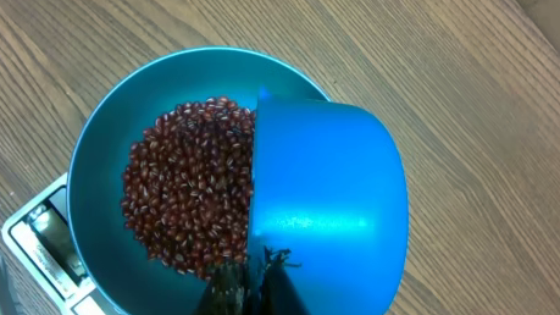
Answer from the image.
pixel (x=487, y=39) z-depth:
37.9 centimetres
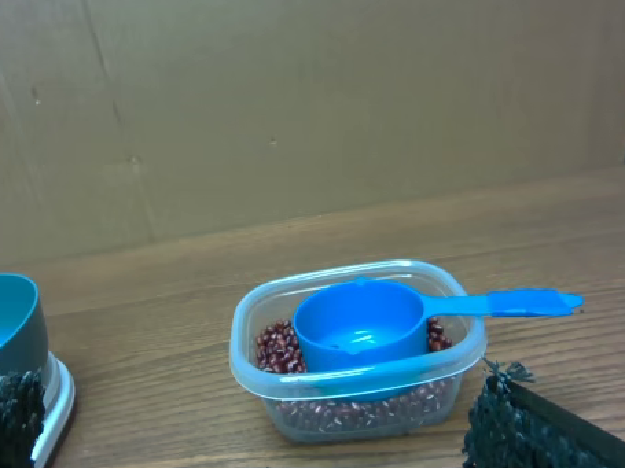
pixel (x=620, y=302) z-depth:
39.6 centimetres
